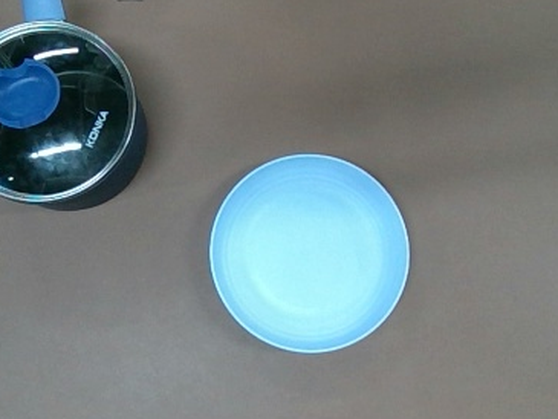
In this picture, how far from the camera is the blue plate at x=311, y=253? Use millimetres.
612 millimetres

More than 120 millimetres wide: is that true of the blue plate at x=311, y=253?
Yes

